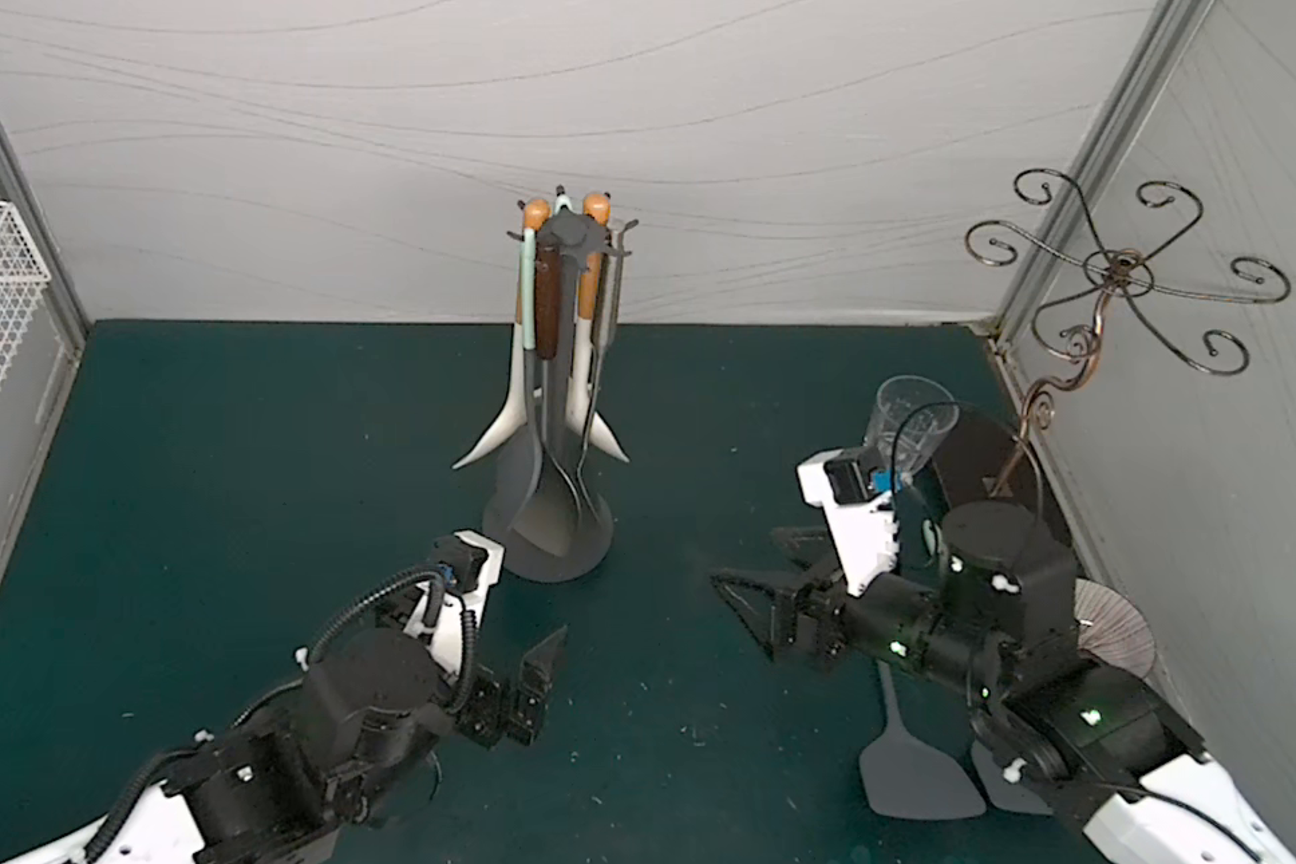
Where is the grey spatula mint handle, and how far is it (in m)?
(905, 778), 0.852 m
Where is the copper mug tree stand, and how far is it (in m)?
(1083, 307), 0.863 m
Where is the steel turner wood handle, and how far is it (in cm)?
(558, 237), 73.7 cm
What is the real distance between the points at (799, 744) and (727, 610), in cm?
27.4
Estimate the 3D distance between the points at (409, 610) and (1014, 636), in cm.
38.2
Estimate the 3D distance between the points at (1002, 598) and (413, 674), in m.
0.331
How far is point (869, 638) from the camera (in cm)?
64.1
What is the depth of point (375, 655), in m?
0.559
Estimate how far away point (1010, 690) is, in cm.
56.2
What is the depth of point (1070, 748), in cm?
51.8
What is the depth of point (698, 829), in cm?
84.7
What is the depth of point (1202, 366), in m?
0.760
